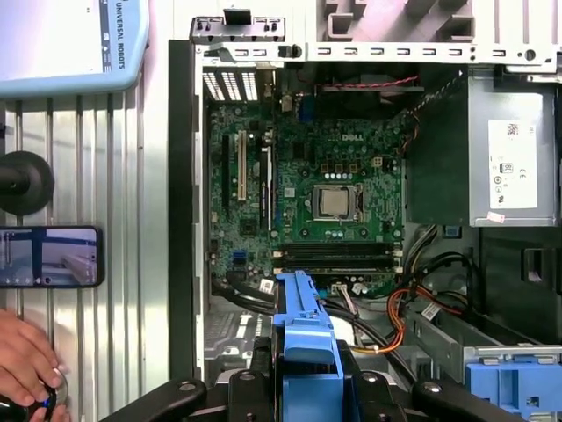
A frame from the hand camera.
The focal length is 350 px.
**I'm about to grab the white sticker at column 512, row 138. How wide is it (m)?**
about 0.042 meters

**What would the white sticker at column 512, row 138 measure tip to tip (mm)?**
about 77 millimeters

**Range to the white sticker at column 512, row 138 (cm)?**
about 30.3 centimeters

